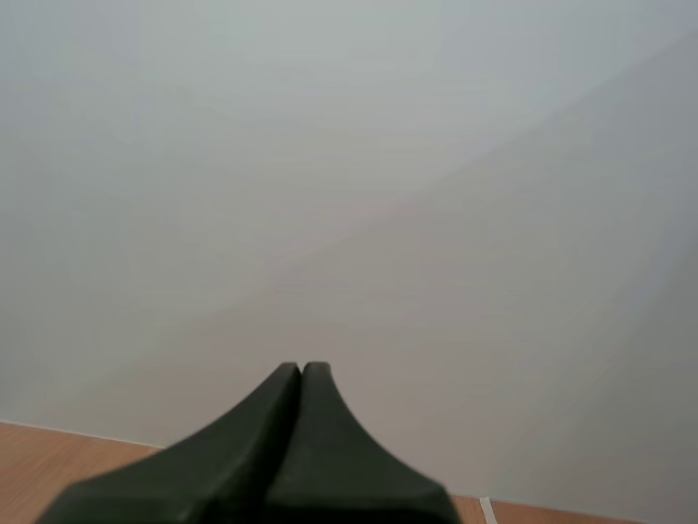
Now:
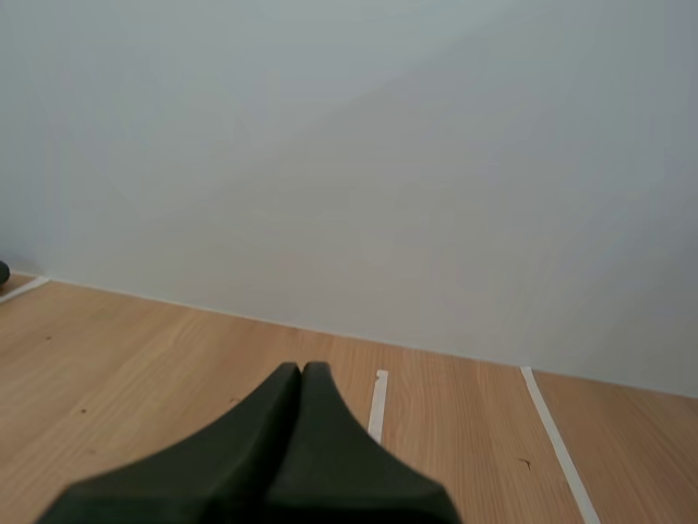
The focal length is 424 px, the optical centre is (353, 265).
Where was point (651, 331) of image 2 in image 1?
[596, 456]
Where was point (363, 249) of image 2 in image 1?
hidden
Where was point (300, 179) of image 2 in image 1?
[261, 322]
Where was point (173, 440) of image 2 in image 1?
out of view
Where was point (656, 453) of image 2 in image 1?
out of view
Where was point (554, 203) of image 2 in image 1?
[493, 341]
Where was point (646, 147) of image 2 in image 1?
[564, 292]
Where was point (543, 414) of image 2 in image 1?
out of view
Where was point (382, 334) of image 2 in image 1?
hidden
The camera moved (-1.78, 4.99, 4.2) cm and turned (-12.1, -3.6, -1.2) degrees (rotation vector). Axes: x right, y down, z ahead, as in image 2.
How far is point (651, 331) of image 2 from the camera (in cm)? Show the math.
Same point in image 1: (596, 456)
Lens distortion: small
Corrected for the turn = (596, 456) rotated by (12.1, 3.6, 1.2) degrees = (611, 366)
Disparity in x = 611 − 651 = -40 px
Pixels from centre = 611 − 353 = 258 px
Depth = (focal length × move right − pixels from centre × move ahead) / disparity = (424 × (-1.78) − 258 × 4.2) / (-40) = (-754.72 − 1083.6) / (-40) = -1838.32 / (-40) = 46.0 cm
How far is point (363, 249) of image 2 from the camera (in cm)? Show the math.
Same point in image 1: hidden, so can't triangulate
Estimated depth ≈ 46.6 cm
